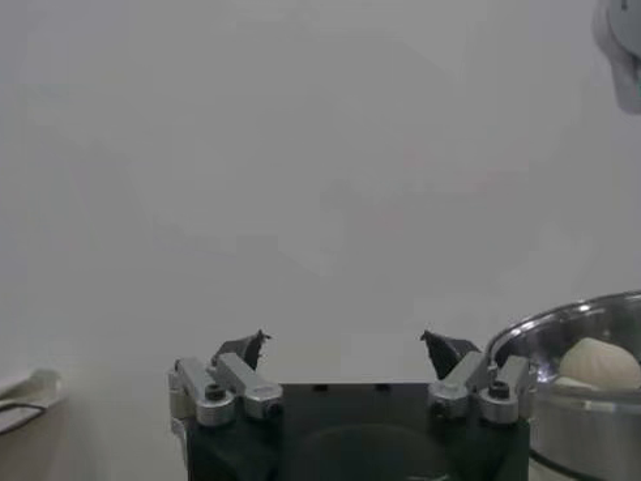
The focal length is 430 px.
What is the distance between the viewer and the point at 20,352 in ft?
2.396

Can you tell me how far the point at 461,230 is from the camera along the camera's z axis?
2.253 ft

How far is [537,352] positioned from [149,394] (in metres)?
0.598

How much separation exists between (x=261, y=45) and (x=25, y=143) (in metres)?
0.431

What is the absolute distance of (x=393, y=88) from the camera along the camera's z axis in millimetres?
694

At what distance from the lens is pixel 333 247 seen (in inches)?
27.51

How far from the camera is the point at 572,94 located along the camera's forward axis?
2.246 feet

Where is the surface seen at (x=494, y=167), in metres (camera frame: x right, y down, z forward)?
(0.279, -0.116, 0.686)

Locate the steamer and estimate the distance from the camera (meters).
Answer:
(607, 420), 0.291 meters

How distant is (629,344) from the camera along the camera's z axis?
1.578ft

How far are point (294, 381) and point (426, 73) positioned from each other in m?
0.543

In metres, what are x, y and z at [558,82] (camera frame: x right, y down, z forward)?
(0.383, -0.253, 0.685)

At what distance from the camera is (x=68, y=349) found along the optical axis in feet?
2.380

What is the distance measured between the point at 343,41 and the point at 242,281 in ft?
1.393

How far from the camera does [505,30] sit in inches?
27.08
